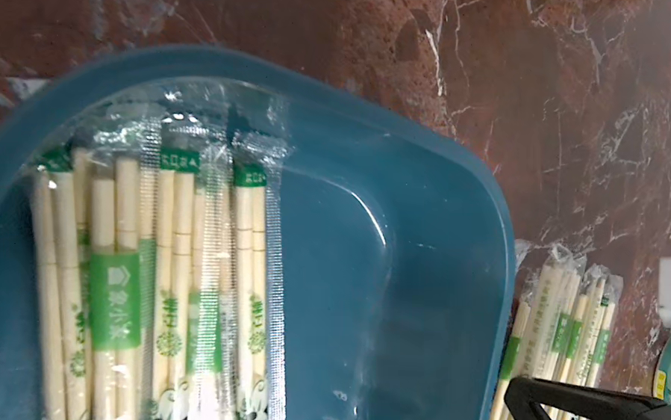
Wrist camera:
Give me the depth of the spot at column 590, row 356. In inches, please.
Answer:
Looks like 13.9 inches.
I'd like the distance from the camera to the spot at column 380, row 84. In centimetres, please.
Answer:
Around 21.9 centimetres.
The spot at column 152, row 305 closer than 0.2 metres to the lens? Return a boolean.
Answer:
True
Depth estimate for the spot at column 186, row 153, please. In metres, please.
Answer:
I'd say 0.167 metres.
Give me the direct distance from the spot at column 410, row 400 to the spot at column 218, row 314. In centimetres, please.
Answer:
Straight line: 9.3 centimetres.
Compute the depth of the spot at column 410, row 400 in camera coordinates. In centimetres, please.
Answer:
21.3 centimetres.
